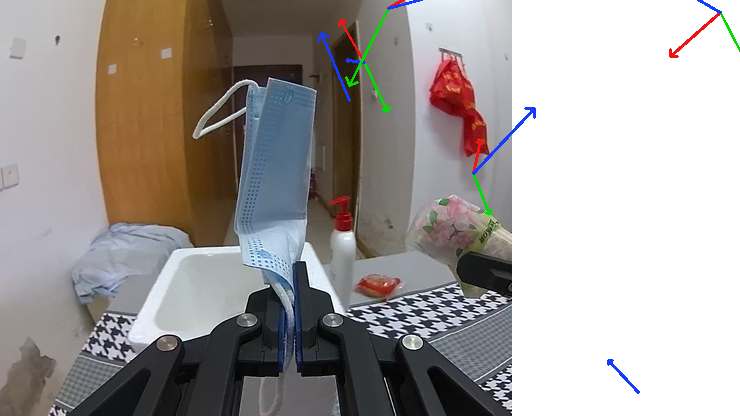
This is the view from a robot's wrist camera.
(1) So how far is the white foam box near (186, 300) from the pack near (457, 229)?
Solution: Approx. 0.29 m
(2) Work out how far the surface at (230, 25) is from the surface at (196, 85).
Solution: Approx. 2.16 m
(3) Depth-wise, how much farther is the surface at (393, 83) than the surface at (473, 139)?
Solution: Approx. 0.25 m
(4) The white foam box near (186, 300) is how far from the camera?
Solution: Approx. 0.29 m
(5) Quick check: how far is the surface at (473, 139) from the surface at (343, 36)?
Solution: Approx. 1.62 m
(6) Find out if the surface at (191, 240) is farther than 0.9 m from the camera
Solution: Yes
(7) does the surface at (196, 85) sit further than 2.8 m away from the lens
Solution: No
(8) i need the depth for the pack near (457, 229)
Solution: Approx. 0.11 m
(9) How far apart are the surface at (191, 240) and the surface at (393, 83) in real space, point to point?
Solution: Approx. 1.58 m
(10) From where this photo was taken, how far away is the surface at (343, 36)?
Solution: Approx. 1.99 m
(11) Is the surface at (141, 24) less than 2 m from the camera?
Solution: Yes
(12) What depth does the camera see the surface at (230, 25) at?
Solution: Approx. 2.88 m
